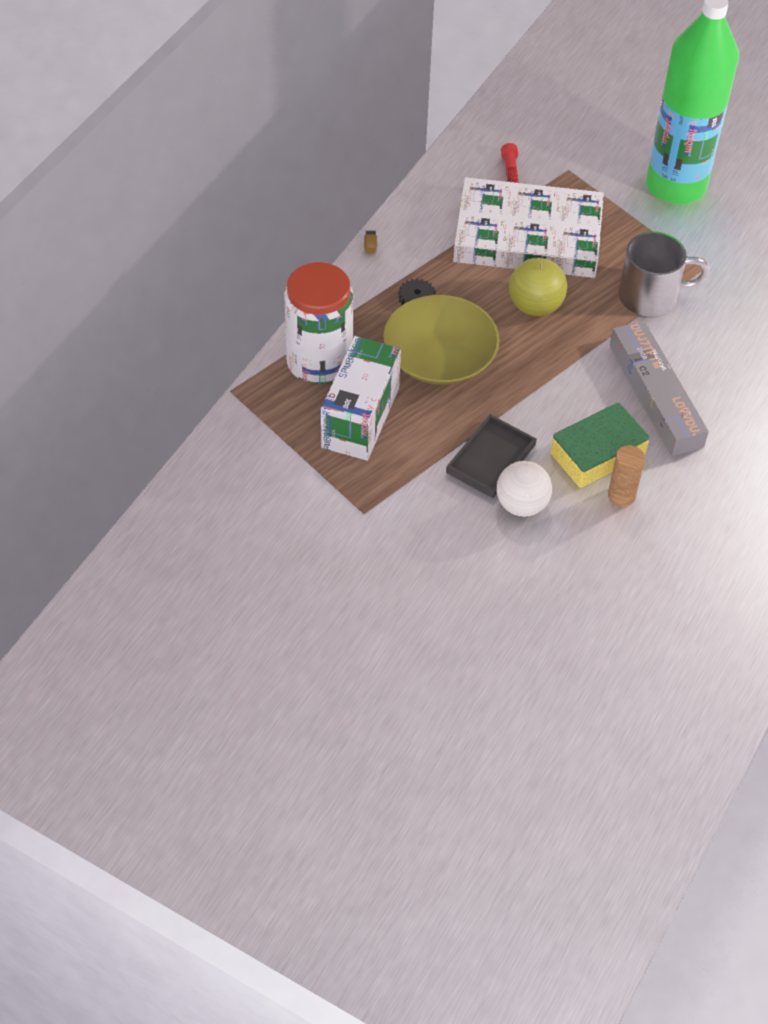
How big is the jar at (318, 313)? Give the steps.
True span ~ 15.8 cm
Endpoints: (318, 262), (318, 383)
Span in the image = 383 - 262 = 121 px
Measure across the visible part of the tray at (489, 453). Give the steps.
True span ~ 6.1 cm
Endpoints: (470, 438), (506, 467)
Span in the image = sqrt((506 - 470)**2 + (467 - 438)**2) = 46 px
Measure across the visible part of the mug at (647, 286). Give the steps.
True span ~ 10.9 cm
Endpoints: (630, 310), (680, 243)
Span in the image = sqrt((680 - 630)**2 + (310 - 243)**2) = 84 px
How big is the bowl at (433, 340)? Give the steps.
True span ~ 14.7 cm
Endpoints: (384, 340), (498, 340)
Span in the image = 498 - 384 = 114 px
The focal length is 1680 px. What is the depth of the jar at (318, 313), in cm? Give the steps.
Depth = focal length * true span / span in the image = 1680 * 15.8 / 121 = 219.4 cm
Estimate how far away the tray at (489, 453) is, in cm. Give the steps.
Depth = focal length * true span / span in the image = 1680 * 6.1 / 46 = 222.8 cm
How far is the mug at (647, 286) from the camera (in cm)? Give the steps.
Depth = focal length * true span / span in the image = 1680 * 10.9 / 84 = 218.0 cm
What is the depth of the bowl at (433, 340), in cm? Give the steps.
Depth = focal length * true span / span in the image = 1680 * 14.7 / 114 = 216.6 cm
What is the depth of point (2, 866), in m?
1.374
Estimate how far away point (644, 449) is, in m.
2.094
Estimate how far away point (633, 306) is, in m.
2.239
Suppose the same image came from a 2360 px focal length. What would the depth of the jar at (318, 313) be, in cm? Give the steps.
Depth = focal length * true span / span in the image = 2360 * 15.8 / 121 = 308.2 cm
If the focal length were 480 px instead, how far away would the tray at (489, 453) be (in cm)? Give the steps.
Depth = focal length * true span / span in the image = 480 * 6.1 / 46 = 63.7 cm
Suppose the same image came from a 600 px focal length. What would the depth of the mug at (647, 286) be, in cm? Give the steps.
Depth = focal length * true span / span in the image = 600 * 10.9 / 84 = 77.9 cm
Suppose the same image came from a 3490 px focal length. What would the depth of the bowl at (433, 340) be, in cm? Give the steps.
Depth = focal length * true span / span in the image = 3490 * 14.7 / 114 = 450.0 cm
